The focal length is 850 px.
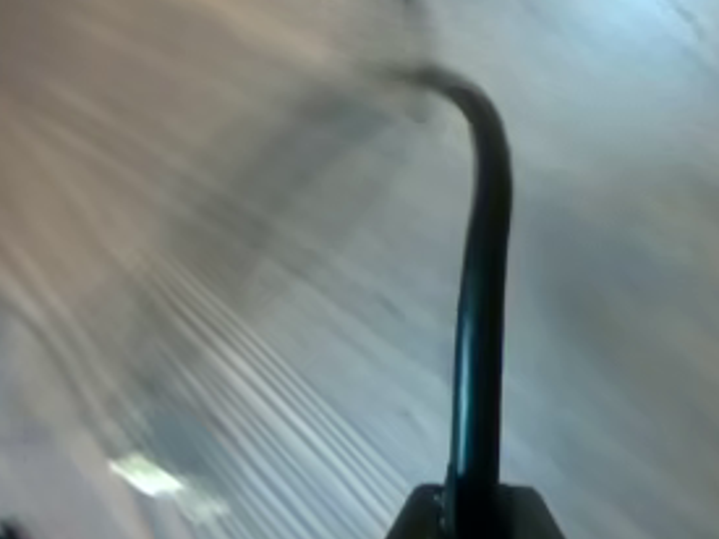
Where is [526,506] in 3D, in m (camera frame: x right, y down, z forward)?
(0.017, 0.024, 0.085)

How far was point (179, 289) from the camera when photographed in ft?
1.455

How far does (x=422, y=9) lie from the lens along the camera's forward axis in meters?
0.321

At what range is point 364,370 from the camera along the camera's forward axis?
0.343 m

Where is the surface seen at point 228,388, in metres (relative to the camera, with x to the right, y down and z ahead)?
(-0.059, 0.055, 0.411)

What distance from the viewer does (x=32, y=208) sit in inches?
22.45

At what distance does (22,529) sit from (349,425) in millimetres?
321

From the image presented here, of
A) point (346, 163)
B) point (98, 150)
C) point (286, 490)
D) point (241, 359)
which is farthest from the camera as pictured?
point (98, 150)

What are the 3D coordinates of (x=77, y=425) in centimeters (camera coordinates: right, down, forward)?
(-15.9, 8.9, 52.2)

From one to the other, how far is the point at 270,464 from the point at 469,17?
212 millimetres

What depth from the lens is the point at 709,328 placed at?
23.7cm

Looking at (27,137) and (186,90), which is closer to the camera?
(186,90)

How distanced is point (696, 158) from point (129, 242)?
32.7 cm

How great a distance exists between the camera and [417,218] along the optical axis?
0.322 metres

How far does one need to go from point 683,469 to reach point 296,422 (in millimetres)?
179

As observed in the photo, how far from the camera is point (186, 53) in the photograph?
17.31 inches

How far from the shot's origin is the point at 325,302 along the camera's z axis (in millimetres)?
361

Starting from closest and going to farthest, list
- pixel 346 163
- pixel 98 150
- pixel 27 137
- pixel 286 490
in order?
1. pixel 346 163
2. pixel 286 490
3. pixel 98 150
4. pixel 27 137

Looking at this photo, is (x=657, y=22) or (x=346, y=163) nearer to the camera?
(x=657, y=22)

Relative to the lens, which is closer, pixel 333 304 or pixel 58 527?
pixel 333 304

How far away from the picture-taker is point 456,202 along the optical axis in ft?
1.009

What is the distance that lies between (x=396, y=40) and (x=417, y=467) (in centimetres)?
16.4

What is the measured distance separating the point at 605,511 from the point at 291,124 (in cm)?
21.1
